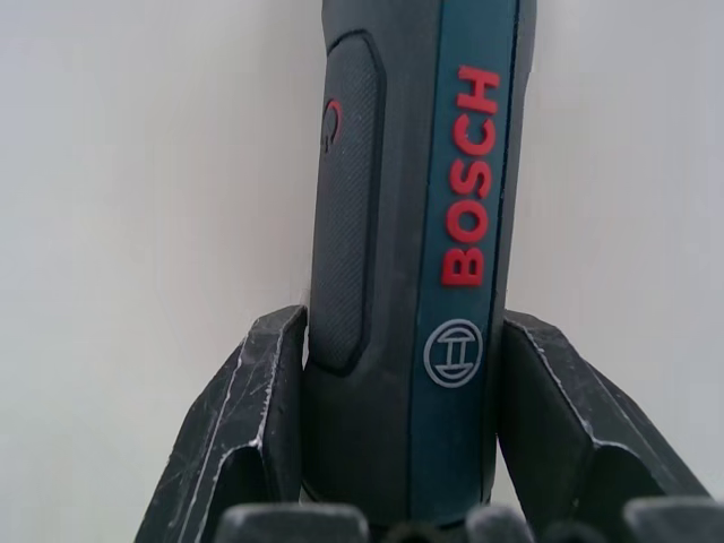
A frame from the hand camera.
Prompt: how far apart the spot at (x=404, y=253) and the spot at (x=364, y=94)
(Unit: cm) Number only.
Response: 2.7

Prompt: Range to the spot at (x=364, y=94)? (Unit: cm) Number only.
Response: 7.2

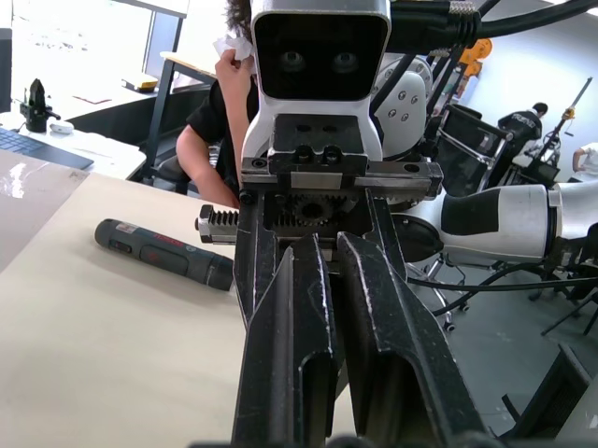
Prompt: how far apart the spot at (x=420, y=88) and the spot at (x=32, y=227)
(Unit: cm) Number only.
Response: 43.7

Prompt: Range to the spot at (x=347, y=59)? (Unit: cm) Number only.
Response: 12.2

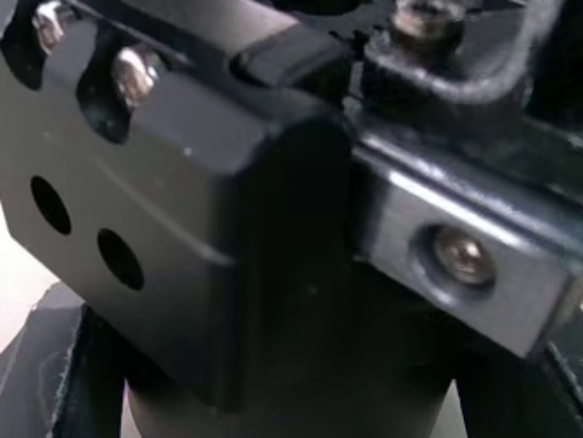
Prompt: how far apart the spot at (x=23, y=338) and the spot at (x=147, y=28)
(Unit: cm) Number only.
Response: 3.5

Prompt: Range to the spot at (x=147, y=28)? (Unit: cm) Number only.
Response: 5.2

